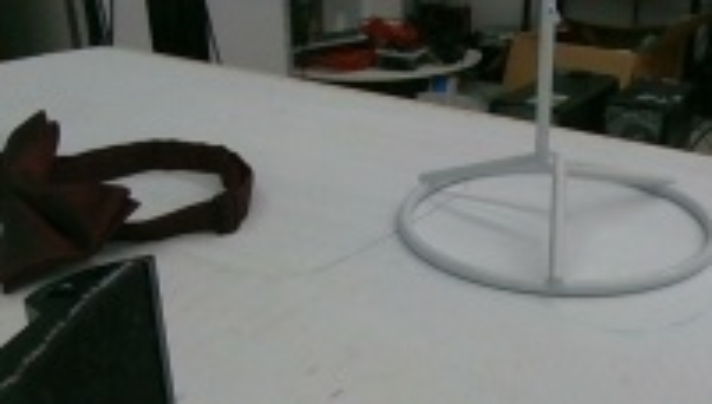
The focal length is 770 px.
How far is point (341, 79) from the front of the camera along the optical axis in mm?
3038

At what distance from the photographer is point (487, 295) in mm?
272

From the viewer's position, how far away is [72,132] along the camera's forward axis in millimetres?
480

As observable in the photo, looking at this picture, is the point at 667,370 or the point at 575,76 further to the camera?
the point at 575,76

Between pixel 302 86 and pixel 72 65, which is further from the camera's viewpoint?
pixel 72 65

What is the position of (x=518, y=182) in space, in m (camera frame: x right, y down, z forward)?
(0.082, -0.010, 0.378)

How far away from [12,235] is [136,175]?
0.111 metres

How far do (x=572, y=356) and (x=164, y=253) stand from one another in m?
0.169

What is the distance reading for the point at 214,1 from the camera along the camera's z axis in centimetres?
259.2

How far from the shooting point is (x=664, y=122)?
167.2cm

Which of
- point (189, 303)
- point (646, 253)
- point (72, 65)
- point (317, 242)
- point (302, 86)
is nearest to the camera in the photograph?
point (189, 303)

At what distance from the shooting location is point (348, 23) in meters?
3.329

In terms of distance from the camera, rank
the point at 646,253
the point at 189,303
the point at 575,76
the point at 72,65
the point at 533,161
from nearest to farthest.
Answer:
the point at 189,303 → the point at 646,253 → the point at 533,161 → the point at 72,65 → the point at 575,76

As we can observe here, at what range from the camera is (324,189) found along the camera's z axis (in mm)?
378

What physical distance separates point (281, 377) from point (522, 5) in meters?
3.446

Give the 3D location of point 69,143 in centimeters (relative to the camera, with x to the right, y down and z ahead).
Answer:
(-16.2, -3.2, 46.5)

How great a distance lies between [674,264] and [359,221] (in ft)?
0.438

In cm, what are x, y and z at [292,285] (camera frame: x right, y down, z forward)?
(-2.3, 3.1, 28.7)

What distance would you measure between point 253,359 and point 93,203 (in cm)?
10.6

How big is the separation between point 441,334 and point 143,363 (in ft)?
0.555

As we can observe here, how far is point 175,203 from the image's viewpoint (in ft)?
1.207

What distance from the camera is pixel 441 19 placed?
3401mm
